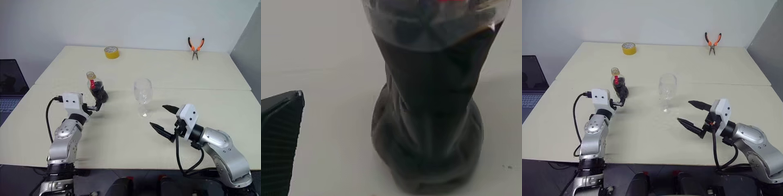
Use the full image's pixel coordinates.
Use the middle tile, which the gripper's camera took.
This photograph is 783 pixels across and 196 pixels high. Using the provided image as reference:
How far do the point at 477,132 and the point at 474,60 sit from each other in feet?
0.221

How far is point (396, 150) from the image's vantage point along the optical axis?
15.9 cm

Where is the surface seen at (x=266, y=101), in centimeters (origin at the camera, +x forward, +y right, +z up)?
(8.9, -3.2, -0.1)

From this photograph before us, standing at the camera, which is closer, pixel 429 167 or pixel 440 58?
pixel 440 58

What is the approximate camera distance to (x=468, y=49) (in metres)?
0.106

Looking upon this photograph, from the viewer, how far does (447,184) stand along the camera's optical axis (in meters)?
0.182

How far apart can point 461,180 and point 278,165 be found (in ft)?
0.401

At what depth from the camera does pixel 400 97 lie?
0.131 m

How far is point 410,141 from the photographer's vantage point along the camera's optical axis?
0.151 meters

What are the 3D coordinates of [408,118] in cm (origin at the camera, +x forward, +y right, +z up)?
(13.9, 0.7, -0.8)

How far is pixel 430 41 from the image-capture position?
0.339 feet

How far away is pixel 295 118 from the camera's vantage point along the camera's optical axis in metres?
0.097

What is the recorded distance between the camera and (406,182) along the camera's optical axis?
18.4 cm

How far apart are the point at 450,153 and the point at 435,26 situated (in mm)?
72

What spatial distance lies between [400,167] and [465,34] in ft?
0.265

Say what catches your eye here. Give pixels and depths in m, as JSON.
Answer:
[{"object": "bottle", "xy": [435, 51], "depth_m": 0.105}, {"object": "dark drink", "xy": [428, 111], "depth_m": 0.128}]
